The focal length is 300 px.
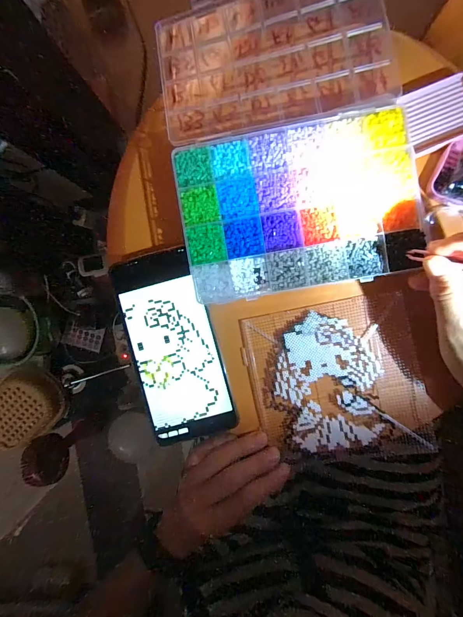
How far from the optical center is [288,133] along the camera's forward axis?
240mm

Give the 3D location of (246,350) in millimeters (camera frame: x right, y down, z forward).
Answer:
(14, 38, 271)

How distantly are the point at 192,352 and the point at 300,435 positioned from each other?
121 mm

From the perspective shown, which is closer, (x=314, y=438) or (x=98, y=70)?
(x=314, y=438)

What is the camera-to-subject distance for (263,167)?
9.53 inches

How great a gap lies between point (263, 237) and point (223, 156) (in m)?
0.073

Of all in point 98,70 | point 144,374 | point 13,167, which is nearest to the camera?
point 144,374

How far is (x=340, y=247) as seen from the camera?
242 mm

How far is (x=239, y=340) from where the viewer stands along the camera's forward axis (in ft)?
0.893

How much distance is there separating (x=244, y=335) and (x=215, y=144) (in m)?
0.163

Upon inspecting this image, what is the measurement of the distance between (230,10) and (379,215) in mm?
224

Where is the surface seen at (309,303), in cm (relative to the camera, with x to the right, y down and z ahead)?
(7.1, -0.5, 26.9)

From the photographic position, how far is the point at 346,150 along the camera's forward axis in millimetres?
238

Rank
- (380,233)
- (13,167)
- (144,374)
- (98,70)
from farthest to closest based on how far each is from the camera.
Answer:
(98,70) → (13,167) → (144,374) → (380,233)

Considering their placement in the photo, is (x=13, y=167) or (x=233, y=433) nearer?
(x=233, y=433)

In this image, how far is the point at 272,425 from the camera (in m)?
0.267

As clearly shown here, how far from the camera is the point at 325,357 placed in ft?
0.859

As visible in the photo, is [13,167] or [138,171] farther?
[13,167]

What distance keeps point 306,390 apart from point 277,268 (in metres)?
0.111

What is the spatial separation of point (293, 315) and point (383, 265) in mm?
83

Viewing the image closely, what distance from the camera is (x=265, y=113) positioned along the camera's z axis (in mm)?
246

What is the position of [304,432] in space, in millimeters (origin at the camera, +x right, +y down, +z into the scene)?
(65, 110, 264)

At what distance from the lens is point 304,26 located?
0.819 feet
